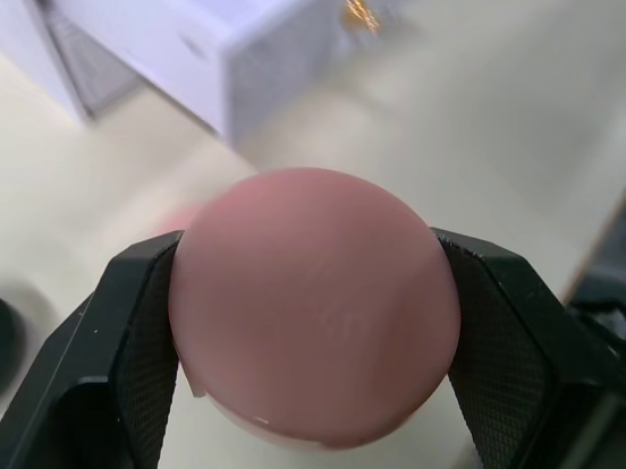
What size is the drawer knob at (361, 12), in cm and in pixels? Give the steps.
Real span ~ 1.4 cm
Edge pixels: (344, 10), (377, 15)
Span in the image = sqrt((377 - 344)**2 + (15 - 10)**2) = 33 px
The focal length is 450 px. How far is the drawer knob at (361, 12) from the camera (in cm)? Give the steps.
Depth = focal length * real span / span in the image = 450 * 1.4 / 33 = 19.1 cm
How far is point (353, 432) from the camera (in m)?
0.07
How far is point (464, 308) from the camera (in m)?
0.08
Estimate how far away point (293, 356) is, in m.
0.07
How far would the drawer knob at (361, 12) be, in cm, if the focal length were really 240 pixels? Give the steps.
Depth = focal length * real span / span in the image = 240 * 1.4 / 33 = 10.2 cm
